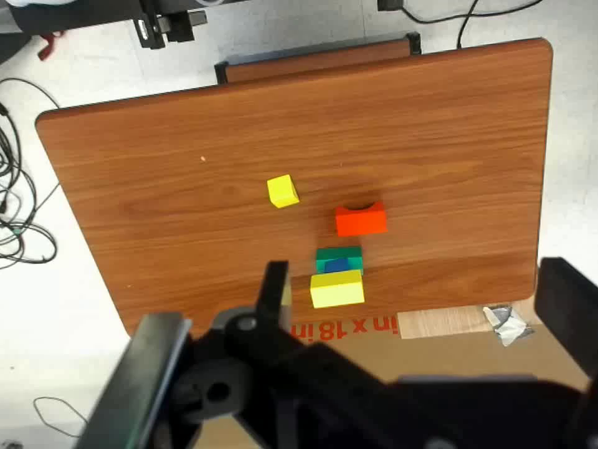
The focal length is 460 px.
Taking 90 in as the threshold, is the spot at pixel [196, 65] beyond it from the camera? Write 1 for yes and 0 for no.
0
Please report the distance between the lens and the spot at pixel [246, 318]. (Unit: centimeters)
It's roughly 11.6 cm from the lens.
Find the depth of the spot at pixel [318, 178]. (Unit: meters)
0.560 m from the camera.
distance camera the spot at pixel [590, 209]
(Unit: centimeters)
Maybe 132.3 cm.
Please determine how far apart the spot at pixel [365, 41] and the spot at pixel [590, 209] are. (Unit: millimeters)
Roughly 847 mm in a straight line.
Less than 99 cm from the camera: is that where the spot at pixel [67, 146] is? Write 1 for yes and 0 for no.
1
